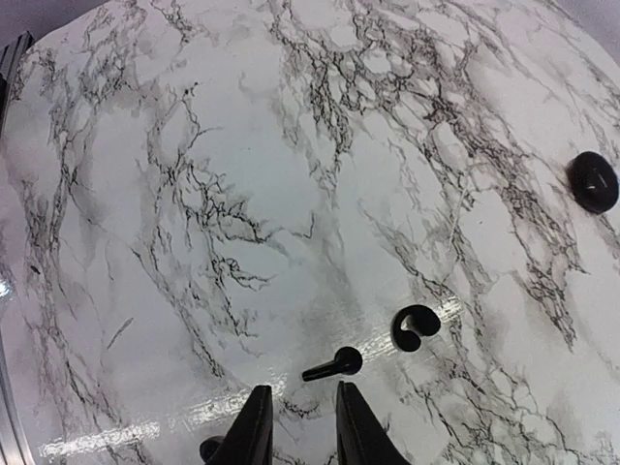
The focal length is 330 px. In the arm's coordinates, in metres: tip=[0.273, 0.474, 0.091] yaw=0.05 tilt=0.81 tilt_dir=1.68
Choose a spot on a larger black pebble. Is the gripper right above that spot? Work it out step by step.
Larger black pebble: pixel (584, 171)
Spot straight below the gripper: (312, 378)
Gap right in the image ~ 0.208 m
Gap up in the image ~ 0.119 m
Image right, in the arm's axes = (cos(yaw), sin(yaw)) = (cos(0.05), sin(0.05)) = (0.999, 0.050)
Image up, in the arm's axes = (-sin(yaw), cos(yaw)) = (-0.050, 0.999)
Move = gap right * image right + gap up * image up = 0.208 * (0.999, 0.050) + 0.119 * (-0.050, 0.999) = (0.202, 0.129) m
Goal = tip + move = (0.273, 0.474) + (0.202, 0.129) = (0.475, 0.603) m
Distance to move = sqrt(0.202**2 + 0.129**2) = 0.240 m
Lined up (within 0.02 m)? 0.240 >= 0.02, so no
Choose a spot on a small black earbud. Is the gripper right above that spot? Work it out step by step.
Small black earbud: pixel (347, 362)
Spot straight below the gripper: (312, 378)
Gap right in the image ~ 0.018 m
Gap up in the image ~ 0.008 m
Image right, in the arm's axes = (cos(yaw), sin(yaw)) = (cos(0.05), sin(0.05)) = (0.999, 0.050)
Image up, in the arm's axes = (-sin(yaw), cos(yaw)) = (-0.050, 0.999)
Move = gap right * image right + gap up * image up = 0.018 * (0.999, 0.050) + 0.008 * (-0.050, 0.999) = (0.018, 0.009) m
Goal = tip + move = (0.273, 0.474) + (0.018, 0.009) = (0.291, 0.483) m
Distance to move = sqrt(0.018**2 + 0.009**2) = 0.02012 m
Lined up (within 0.02 m)? 0.02012 >= 0.02, so no
